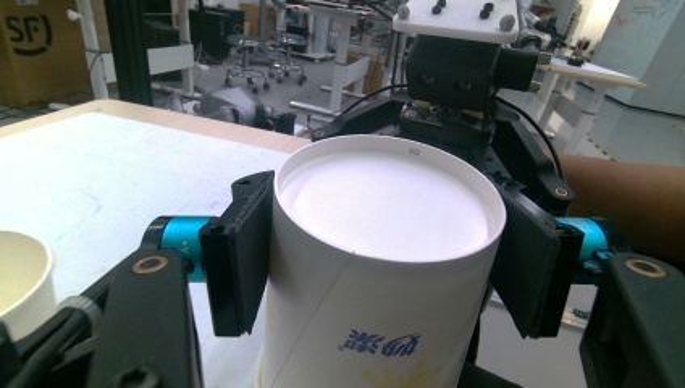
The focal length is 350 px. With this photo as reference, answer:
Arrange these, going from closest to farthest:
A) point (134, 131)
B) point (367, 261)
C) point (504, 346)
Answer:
point (367, 261), point (134, 131), point (504, 346)

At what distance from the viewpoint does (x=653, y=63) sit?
4024 millimetres

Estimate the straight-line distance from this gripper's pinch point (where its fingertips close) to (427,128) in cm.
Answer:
8.6

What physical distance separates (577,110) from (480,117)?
303.0 centimetres

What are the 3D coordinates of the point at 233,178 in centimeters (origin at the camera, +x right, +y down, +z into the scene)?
(-12.9, -1.8, 41.4)

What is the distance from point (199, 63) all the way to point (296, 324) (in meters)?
3.798

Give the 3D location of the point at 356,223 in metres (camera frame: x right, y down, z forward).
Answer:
(0.003, 0.007, 0.082)

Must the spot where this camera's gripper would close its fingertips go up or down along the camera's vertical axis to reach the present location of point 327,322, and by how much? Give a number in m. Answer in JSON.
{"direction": "down", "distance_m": 0.021}

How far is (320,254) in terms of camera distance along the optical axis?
0.074m

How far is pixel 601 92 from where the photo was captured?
237.6 cm

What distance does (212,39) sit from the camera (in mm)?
3656

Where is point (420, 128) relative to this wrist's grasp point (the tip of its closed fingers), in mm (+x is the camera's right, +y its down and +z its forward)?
(31, -41, 69)

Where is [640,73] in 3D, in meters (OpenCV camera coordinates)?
(3.435, -1.385, 4.013)

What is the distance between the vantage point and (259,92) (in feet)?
9.639

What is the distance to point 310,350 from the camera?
0.082 m

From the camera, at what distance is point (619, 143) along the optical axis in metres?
3.232

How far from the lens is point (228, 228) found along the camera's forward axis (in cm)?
7.3

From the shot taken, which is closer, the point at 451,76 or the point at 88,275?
the point at 451,76

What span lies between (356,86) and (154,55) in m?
1.792

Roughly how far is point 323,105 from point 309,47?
6.840 ft

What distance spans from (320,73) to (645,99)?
3.898 metres

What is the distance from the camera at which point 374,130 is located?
19.7 cm

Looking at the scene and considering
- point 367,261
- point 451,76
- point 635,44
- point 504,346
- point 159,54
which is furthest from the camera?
point 635,44

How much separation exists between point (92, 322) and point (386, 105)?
167 mm

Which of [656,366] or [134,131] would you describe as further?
[134,131]

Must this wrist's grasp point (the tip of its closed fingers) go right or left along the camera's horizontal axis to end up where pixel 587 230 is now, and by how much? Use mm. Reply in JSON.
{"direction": "right", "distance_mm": 47}

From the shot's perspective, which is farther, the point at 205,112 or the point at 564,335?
the point at 205,112
